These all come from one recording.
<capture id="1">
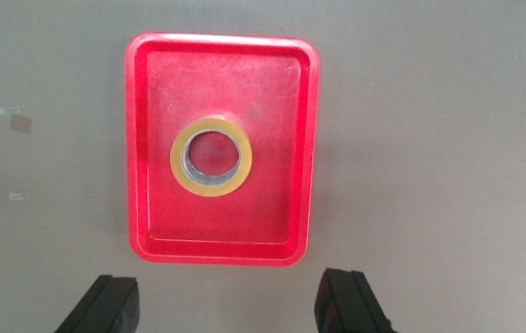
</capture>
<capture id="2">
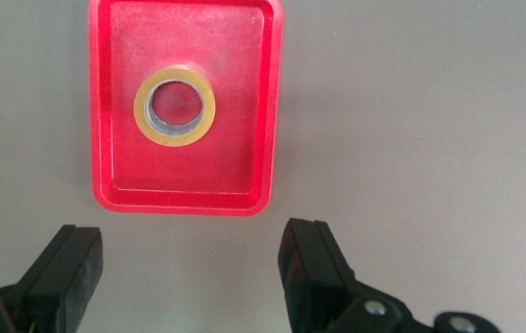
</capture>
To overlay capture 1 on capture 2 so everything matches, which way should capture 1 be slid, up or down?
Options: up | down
up

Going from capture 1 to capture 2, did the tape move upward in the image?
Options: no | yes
yes

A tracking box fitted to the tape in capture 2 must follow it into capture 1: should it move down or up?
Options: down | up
down

